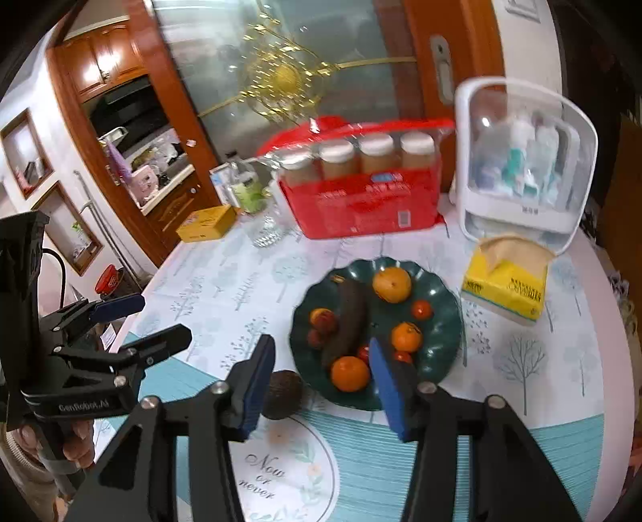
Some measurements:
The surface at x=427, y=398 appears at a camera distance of 7.2 centimetres.
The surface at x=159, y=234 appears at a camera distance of 126.7 centimetres.
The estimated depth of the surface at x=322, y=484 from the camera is 21.6 centimetres.
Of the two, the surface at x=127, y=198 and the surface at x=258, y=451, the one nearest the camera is the surface at x=258, y=451.
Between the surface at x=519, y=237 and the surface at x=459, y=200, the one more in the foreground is the surface at x=519, y=237.
